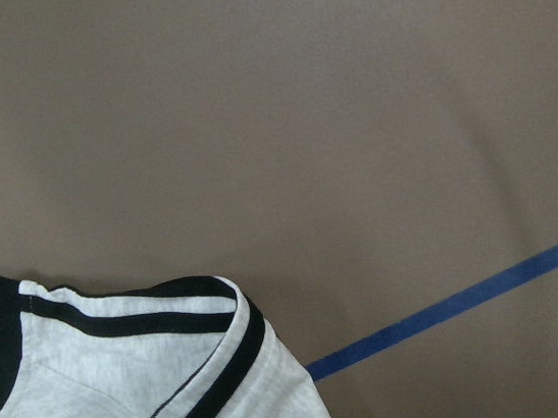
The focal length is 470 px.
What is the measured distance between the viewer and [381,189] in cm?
23.1

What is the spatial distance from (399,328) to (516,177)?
9.2 cm

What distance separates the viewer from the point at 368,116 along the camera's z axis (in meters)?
0.230

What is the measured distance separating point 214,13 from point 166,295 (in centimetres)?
14.6

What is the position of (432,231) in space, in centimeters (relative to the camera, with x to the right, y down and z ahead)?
(7.5, 1.1, 22.8)

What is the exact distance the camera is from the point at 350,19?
22.8 centimetres

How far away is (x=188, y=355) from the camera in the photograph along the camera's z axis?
247mm

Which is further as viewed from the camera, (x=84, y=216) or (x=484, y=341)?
(x=84, y=216)

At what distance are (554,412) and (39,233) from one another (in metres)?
0.281

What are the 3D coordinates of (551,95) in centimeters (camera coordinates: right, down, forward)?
(12.6, -5.2, 21.4)

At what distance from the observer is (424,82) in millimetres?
224

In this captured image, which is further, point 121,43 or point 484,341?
point 121,43

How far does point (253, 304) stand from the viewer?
23.6 cm

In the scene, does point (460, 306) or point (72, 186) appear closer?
point (460, 306)

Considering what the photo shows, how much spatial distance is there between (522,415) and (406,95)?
0.166 meters

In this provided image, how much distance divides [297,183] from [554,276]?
0.428ft

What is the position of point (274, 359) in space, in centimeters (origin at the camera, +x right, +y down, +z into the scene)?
(-0.2, 7.4, 23.1)

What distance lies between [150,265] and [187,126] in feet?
0.249

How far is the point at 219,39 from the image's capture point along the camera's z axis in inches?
9.44

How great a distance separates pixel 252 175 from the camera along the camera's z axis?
24.1 centimetres

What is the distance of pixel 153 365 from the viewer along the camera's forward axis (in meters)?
0.252
